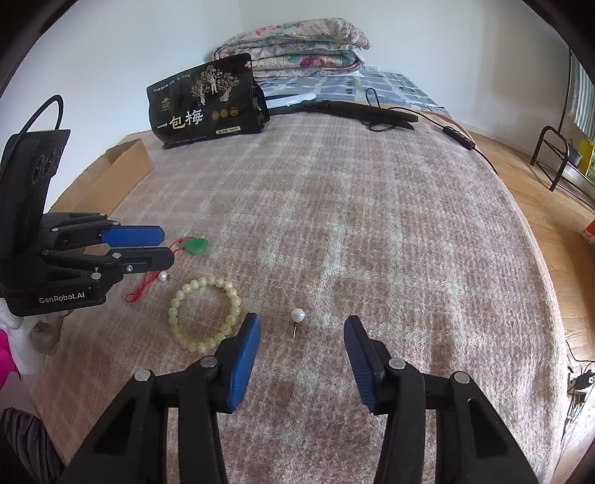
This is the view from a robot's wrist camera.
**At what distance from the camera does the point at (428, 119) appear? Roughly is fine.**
34 cm.

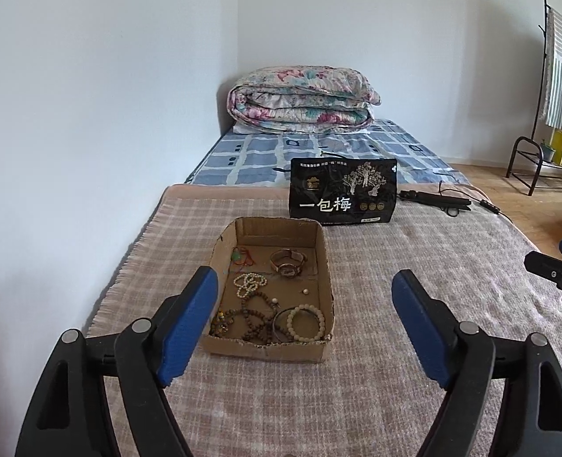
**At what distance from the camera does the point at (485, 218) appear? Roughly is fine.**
59 cm.

